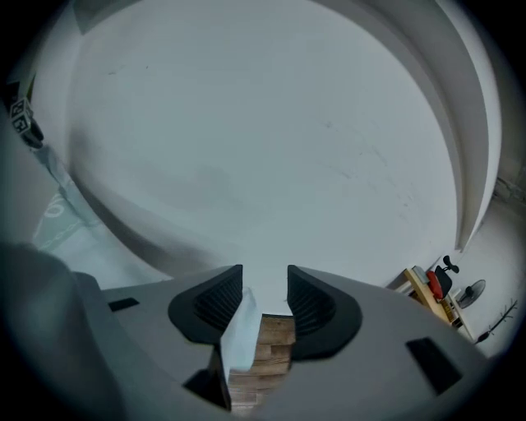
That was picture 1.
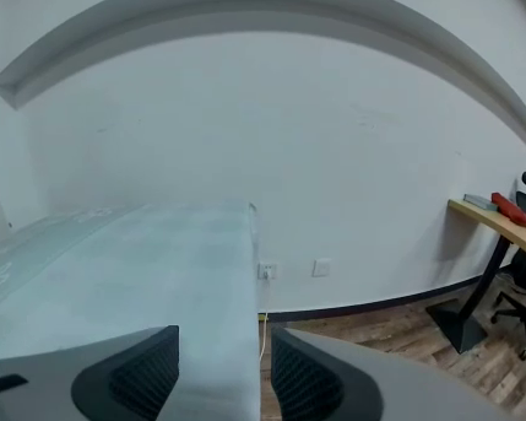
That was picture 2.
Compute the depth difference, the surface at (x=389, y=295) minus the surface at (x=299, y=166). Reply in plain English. 29.9 centimetres, approximately.
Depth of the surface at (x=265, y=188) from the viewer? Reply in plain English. Maybe 75.3 centimetres.
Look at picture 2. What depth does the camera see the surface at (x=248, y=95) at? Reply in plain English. Around 64.9 centimetres.
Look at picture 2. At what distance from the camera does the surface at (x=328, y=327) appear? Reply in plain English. Its depth is about 94.9 centimetres.
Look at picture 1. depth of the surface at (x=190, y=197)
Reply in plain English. Close to 28.4 centimetres.
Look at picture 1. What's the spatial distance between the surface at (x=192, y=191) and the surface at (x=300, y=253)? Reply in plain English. Estimated: 37.6 centimetres.
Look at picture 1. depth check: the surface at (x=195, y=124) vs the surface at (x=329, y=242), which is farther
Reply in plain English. The surface at (x=329, y=242).
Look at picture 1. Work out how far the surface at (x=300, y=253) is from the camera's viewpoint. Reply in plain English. It's roughly 40.1 centimetres from the lens.
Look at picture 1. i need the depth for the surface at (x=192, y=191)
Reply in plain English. 27.8 centimetres or so.
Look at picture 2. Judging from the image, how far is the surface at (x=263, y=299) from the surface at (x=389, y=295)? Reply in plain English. Roughly 84.6 centimetres in a straight line.
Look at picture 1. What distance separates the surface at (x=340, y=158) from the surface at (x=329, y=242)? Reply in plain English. 27.3 centimetres
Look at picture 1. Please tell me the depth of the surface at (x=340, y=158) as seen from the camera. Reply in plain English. 25.8 centimetres or so.
